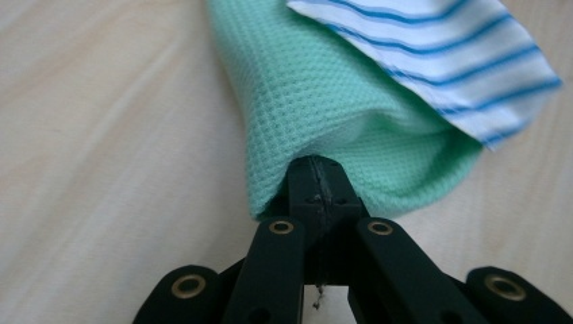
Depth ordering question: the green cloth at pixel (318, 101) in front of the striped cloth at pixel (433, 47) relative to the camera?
Yes.

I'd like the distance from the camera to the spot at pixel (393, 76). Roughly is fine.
10 cm.

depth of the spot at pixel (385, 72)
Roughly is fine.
10 cm.

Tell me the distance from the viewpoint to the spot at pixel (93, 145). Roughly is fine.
11 cm.

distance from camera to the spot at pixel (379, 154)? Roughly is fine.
11 cm.

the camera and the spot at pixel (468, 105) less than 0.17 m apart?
Yes.

